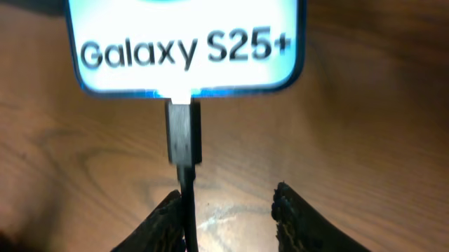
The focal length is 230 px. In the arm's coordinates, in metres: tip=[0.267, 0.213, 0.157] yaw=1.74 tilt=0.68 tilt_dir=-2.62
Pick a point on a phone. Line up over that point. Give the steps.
Phone: at (175, 48)
Spot straight below the gripper: (262, 186)
Offset right in the image ≈ -0.003 m
Offset up in the image ≈ 0.050 m
Image right, in the arm's axes = (cos(yaw), sin(yaw)) = (cos(1.74), sin(1.74)) = (-0.168, 0.986)
Image up, in the arm's axes = (-sin(yaw), cos(yaw)) = (-0.986, -0.168)
Move = offset right * image right + offset up * image up = -0.003 * (-0.168, 0.986) + 0.050 * (-0.986, -0.168) = (-0.049, -0.011) m
Target = tip + move = (0.267, 0.213) + (-0.049, -0.011) = (0.218, 0.202) m
Distance to move = sqrt((-0.049)^2 + (-0.011)^2) = 0.050 m
Lined up before the move (within 0.02 m)? 0.050 >= 0.02, so no
